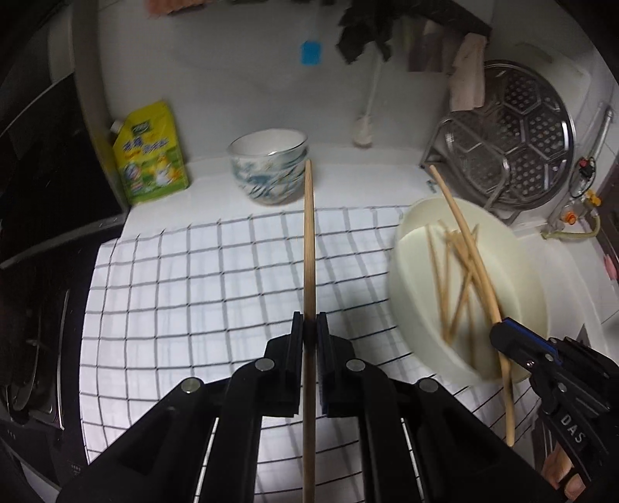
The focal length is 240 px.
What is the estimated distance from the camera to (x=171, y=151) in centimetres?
33.7

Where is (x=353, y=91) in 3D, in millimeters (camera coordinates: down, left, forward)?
(-315, -82, 357)

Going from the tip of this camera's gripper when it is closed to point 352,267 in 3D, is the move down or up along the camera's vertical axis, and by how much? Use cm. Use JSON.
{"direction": "up", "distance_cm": 2.3}

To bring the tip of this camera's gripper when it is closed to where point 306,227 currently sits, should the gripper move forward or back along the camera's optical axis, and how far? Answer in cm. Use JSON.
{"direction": "forward", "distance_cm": 2.3}

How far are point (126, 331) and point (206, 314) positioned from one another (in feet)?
0.394

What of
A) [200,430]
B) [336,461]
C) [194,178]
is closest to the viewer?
[200,430]

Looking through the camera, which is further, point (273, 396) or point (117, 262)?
point (117, 262)

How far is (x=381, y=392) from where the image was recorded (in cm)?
6.0

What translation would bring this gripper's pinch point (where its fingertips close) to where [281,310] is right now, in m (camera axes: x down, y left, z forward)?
(0.026, 0.033, 0.148)

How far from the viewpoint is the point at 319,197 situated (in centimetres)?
40.9

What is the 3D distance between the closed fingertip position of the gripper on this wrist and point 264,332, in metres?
0.148

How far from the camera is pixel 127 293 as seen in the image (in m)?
0.258

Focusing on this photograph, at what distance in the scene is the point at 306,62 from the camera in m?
0.251

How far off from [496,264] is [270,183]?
411 millimetres

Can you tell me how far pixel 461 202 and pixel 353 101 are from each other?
27.2 centimetres

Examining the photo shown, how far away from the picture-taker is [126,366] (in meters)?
0.204

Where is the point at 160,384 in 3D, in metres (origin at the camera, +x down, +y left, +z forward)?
(0.143, 0.170, 0.204)

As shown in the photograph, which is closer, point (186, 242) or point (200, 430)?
point (200, 430)

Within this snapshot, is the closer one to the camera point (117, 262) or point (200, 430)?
point (200, 430)

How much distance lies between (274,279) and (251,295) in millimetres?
37

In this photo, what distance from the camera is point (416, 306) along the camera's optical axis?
0.207m

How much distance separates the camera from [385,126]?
0.435m

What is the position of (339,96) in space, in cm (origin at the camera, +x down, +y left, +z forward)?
(-30.3, -5.7, 36.3)

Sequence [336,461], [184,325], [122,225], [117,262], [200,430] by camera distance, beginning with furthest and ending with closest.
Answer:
[122,225]
[117,262]
[184,325]
[336,461]
[200,430]

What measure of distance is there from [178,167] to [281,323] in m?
0.332

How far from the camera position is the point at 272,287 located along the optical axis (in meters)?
0.295

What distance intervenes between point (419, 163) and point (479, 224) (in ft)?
0.871
